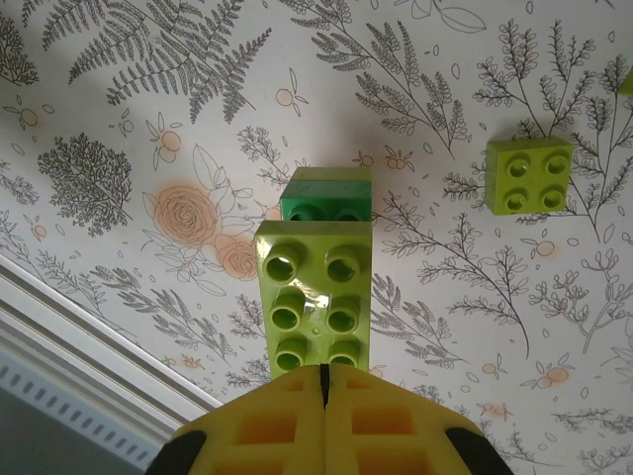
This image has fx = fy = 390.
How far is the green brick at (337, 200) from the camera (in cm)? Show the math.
Real span ≈ 3.1 cm
Edges: (280, 200), (371, 200)
Span in pixels = 371 - 280 = 91 px
Depth = focal length · real span / span in pixels = 390 · 3.1 / 91 = 13.3 cm
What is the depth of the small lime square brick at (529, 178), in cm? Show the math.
Real span ≈ 3.5 cm
Edges: (527, 139), (531, 213)
Span in pixels = √((531 - 527)² + (213 - 139)²) = 74 px
Depth = focal length · real span / span in pixels = 390 · 3.5 / 74 = 18.4 cm
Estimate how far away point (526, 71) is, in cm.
17.3
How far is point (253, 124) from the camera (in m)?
0.198
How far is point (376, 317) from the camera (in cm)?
24.2
